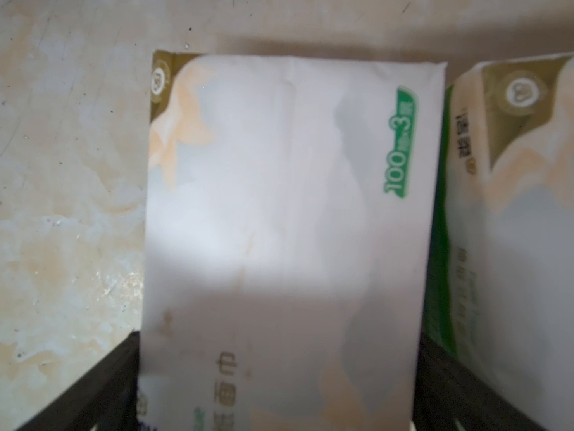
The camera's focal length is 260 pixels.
<question>Follow the gripper's pointing line: does it get within 30 millimeters of the white tissue box at 283,199? Reply YES or NO.</question>
<answer>NO</answer>
